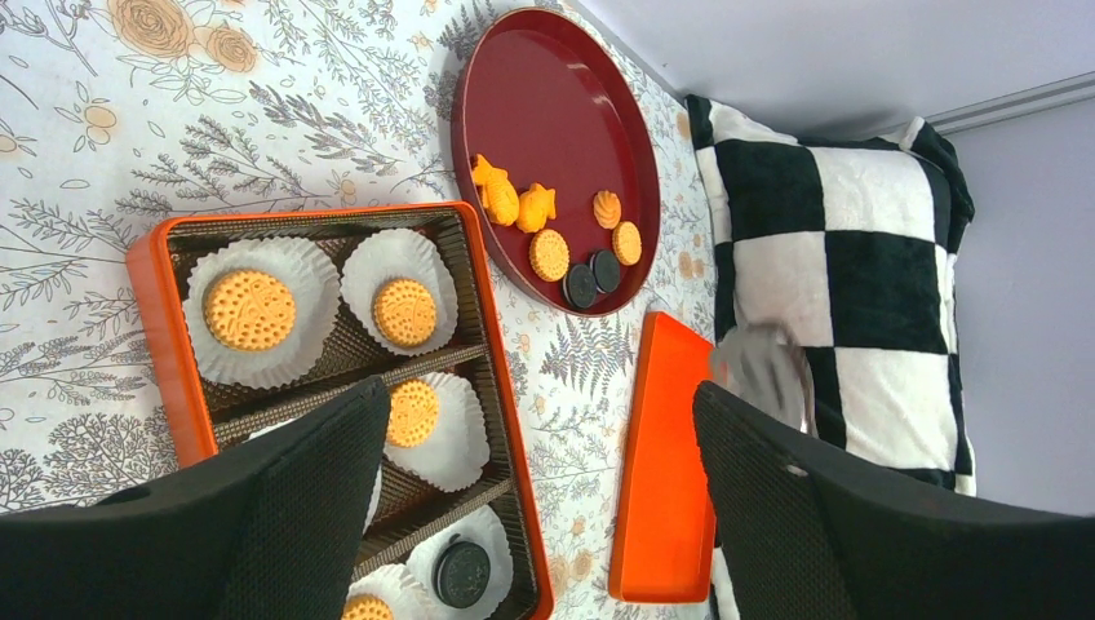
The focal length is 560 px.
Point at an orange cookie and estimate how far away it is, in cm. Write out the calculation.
Pixel: (248, 300)
Endpoints: (249, 270), (249, 350)
Size in the image = 350 - 270 = 80 px
True size ~ 4.6 cm
Distance from the camera = focal length * true size / size in the image = 560 * 4.6 / 80 = 32.2 cm
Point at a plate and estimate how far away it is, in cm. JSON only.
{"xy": [545, 109], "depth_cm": 55.4}
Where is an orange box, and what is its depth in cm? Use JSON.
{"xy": [663, 543], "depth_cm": 64.8}
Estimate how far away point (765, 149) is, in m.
0.783
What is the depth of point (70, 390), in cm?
26.7
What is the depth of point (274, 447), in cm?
9.5
